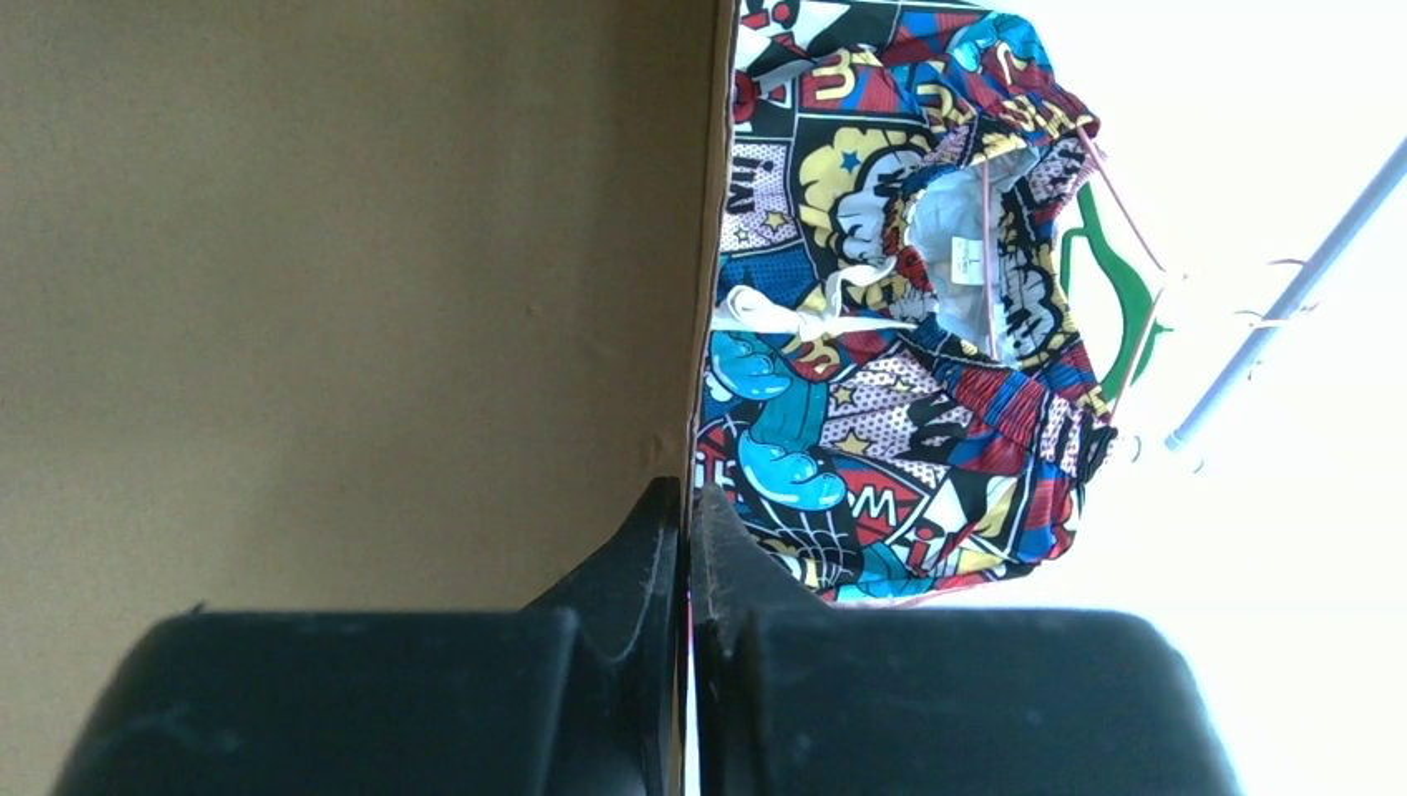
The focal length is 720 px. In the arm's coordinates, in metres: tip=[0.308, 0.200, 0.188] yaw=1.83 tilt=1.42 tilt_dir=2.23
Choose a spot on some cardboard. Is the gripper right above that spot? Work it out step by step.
Cardboard: at (359, 214)
Spot straight below the gripper: (15, 431)
Gap right in the image ≈ 0.037 m
Gap up in the image ≈ 0.047 m
Image right, in the arm's axes = (cos(yaw), sin(yaw)) = (cos(1.83), sin(1.83)) = (-0.256, 0.967)
Image up, in the arm's axes = (-sin(yaw), cos(yaw)) = (-0.967, -0.256)
Move = gap right · image right + gap up · image up = 0.037 · (-0.256, 0.967) + 0.047 · (-0.967, -0.256) = (-0.055, 0.024) m
New position = tip + move = (0.308, 0.200) + (-0.055, 0.024) = (0.253, 0.224) m
Length of the move = √((-0.055)² + 0.024²) = 0.060 m
Lined up (within 0.02 m)? 0.060 ≥ 0.02, so no
